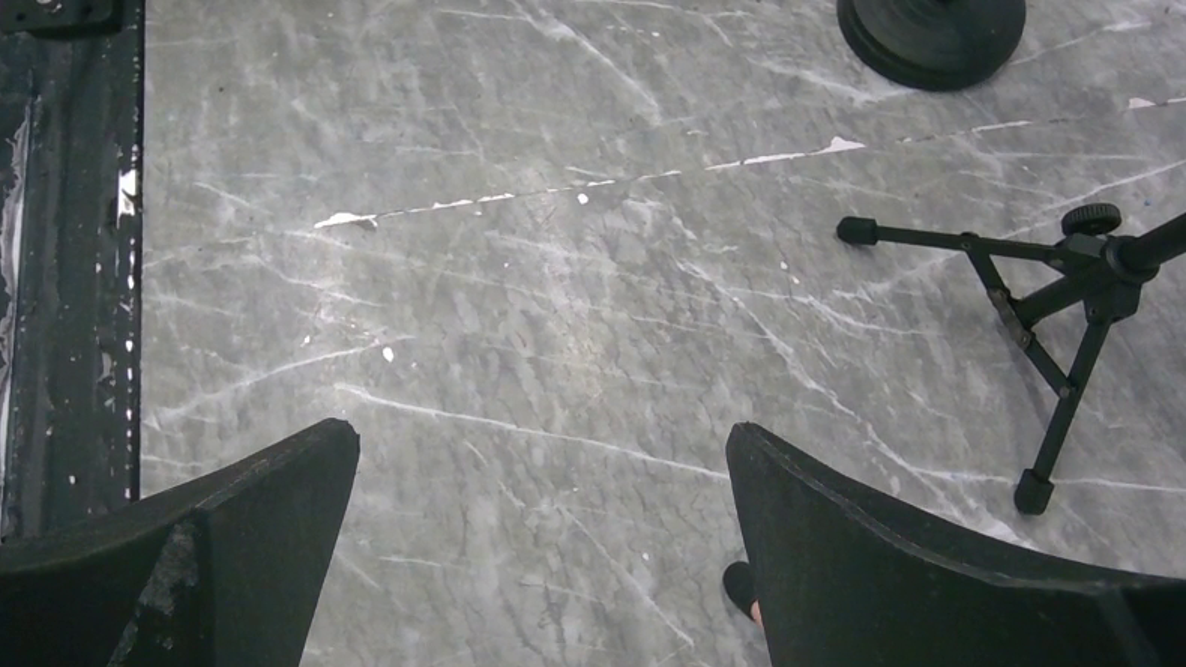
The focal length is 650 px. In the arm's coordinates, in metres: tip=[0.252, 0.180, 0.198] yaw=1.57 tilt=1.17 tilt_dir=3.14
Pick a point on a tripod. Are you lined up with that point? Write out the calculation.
Tripod: at (1108, 263)
Where the gripper would land if it went straight down: (546, 505)
Offset right in the image ≈ 0.244 m
Offset up in the image ≈ 0.096 m
Image right, in the arm's axes = (cos(yaw), sin(yaw)) = (cos(1.57), sin(1.57)) = (0.001, 1.000)
Image up, in the arm's axes = (-sin(yaw), cos(yaw)) = (-1.000, 0.001)
Move = offset right × image right + offset up × image up = 0.244 × (0.001, 1.000) + 0.096 × (-1.000, 0.001) = (-0.096, 0.244) m
Target = tip + move = (0.252, 0.180) + (-0.096, 0.244) = (0.156, 0.424) m
Length of the move = √((-0.096)² + 0.244²) = 0.262 m
Lined up (within 0.02 m)? 0.262 ≥ 0.02, so no
